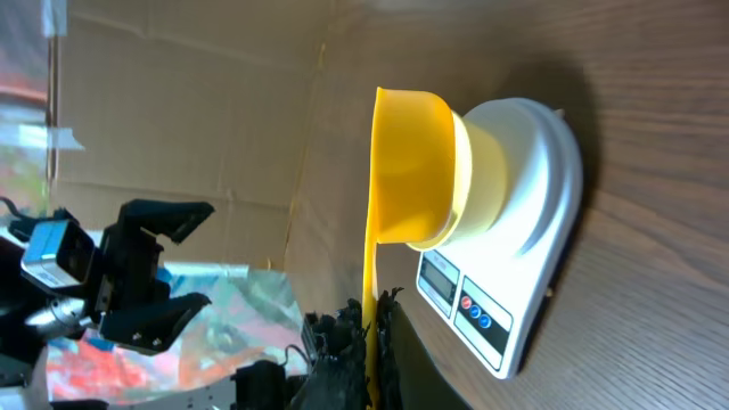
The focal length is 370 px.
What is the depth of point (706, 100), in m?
0.208
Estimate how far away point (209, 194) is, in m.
1.026
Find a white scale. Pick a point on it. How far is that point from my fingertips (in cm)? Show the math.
Where the fingertips would meet: pixel (360, 338), depth ≈ 9.5 cm
White scale: pixel (484, 275), depth ≈ 32.0 cm
Forward = object depth − fingertip depth = 32.0 − 9.5 = 22.5 cm
Right of the fingertips ≈ 10.7 cm
Down from the fingertips ≈ 2.8 cm
Straight-line distance = √(forward² + right² + down²) = √(22.5² + 10.7² + 2.8²) = 25.1 cm
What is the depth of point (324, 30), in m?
0.985
